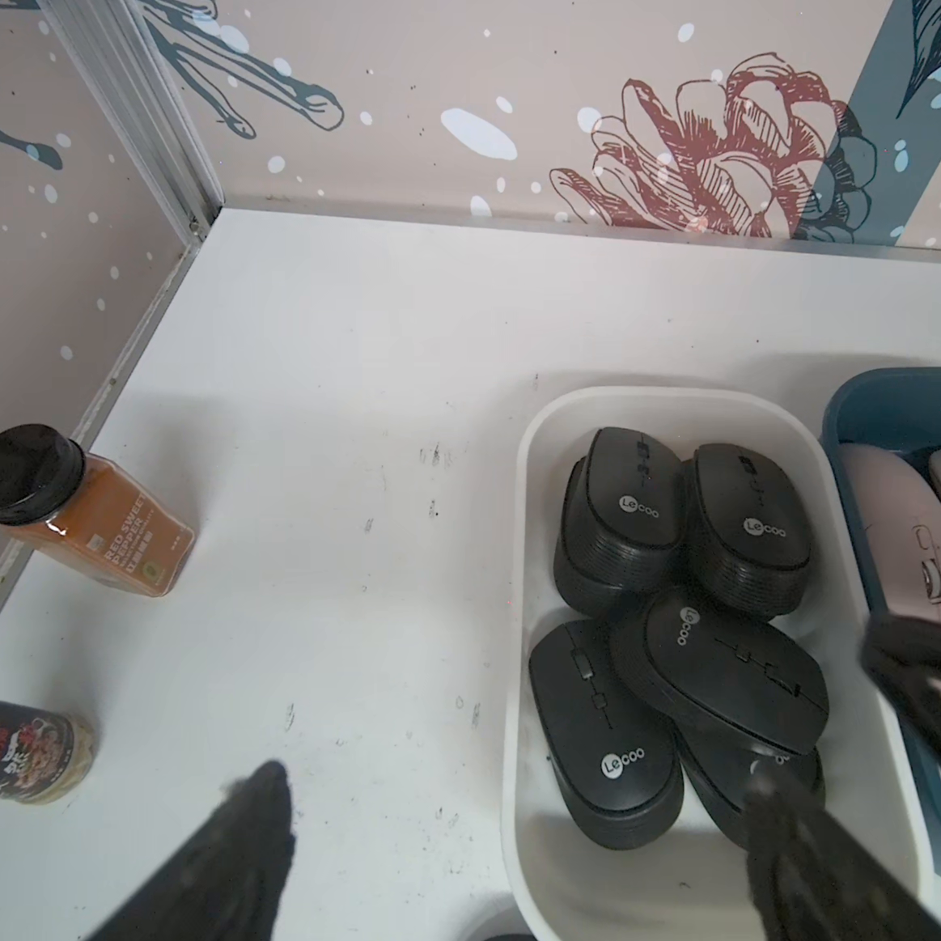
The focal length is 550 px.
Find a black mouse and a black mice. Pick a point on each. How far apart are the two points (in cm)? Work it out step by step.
Black mouse: pixel (747, 534), depth ~ 26.1 cm
Black mice: pixel (612, 739), depth ~ 25.3 cm
Difference in the image plane ~ 11.0 cm
Depth difference = 26.1 - 25.3 = 0.8 cm
Straight-line distance = sqrt(difference in the image plane**2 + depth difference**2) = sqrt(11.0**2 + 0.8**2) = 11.0 cm
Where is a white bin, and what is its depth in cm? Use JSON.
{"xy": [644, 908], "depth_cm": 24.7}
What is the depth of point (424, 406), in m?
0.384
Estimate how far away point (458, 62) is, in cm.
41.3
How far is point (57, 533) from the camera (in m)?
0.250
